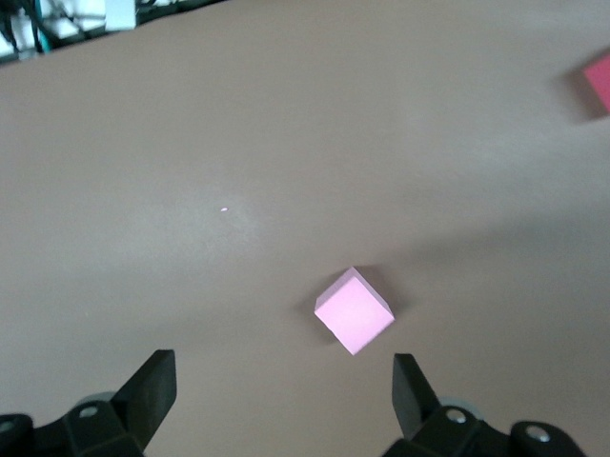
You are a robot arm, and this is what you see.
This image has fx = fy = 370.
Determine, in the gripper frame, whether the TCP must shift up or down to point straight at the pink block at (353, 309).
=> down
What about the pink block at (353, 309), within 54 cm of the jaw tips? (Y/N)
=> Y
